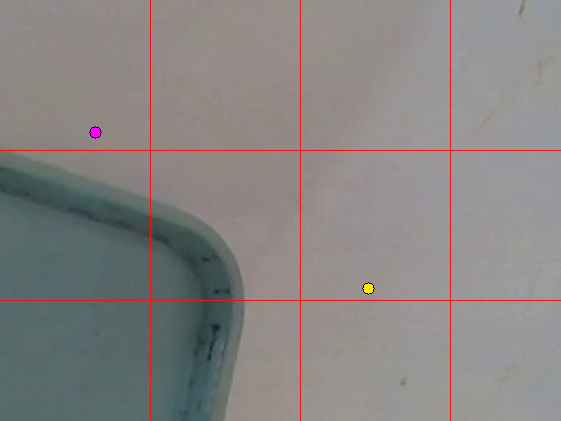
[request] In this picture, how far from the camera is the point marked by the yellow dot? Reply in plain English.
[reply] The camera is separated from the point marked by the yellow dot by 12.5 cm.
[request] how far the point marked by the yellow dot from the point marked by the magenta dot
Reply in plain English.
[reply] From the point marked by the yellow dot to the point marked by the magenta dot it is 5.4 cm.
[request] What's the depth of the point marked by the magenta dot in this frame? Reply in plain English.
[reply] The depth at the point marked by the magenta dot is 10.3 cm.
